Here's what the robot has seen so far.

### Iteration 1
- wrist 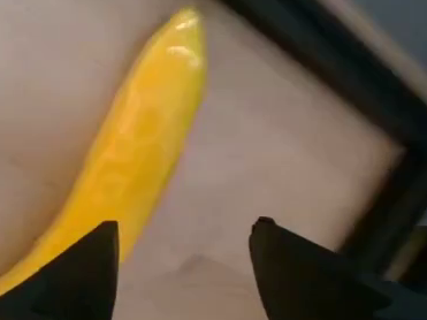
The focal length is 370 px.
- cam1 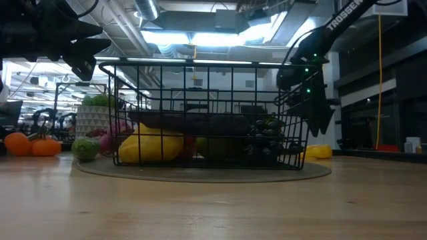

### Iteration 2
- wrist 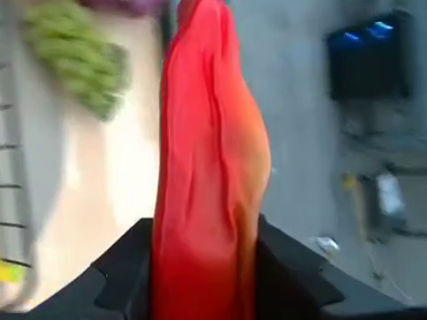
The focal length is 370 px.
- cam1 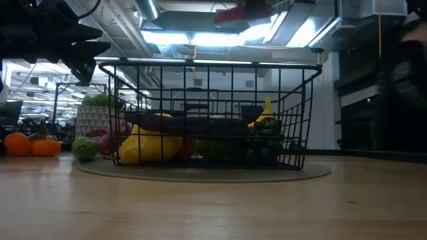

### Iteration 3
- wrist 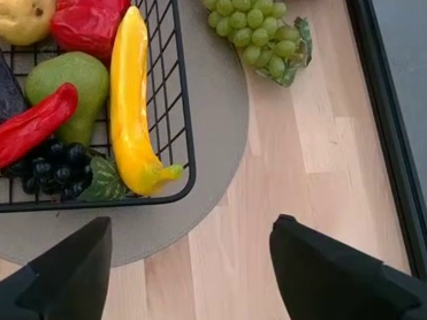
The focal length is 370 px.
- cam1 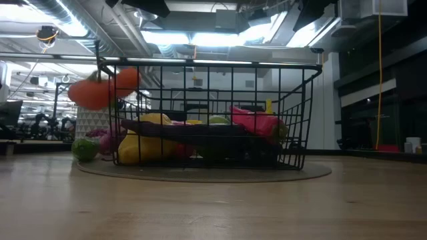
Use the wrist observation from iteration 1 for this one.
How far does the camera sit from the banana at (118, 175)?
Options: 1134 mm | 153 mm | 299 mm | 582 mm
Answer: 153 mm
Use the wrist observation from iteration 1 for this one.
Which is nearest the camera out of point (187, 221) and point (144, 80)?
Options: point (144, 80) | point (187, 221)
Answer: point (144, 80)
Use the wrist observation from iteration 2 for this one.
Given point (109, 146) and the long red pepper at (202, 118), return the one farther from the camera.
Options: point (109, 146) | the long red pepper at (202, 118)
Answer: point (109, 146)
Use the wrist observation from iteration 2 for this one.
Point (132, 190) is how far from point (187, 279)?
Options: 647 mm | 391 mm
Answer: 391 mm
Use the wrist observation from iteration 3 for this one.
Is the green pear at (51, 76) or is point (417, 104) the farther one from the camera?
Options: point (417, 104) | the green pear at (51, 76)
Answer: point (417, 104)
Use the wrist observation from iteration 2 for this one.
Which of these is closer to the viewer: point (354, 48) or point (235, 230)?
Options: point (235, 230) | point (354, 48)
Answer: point (235, 230)
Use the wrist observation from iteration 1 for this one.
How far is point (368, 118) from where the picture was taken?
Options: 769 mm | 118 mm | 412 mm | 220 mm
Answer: 220 mm
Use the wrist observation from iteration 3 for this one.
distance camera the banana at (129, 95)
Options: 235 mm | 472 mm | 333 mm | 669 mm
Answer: 333 mm
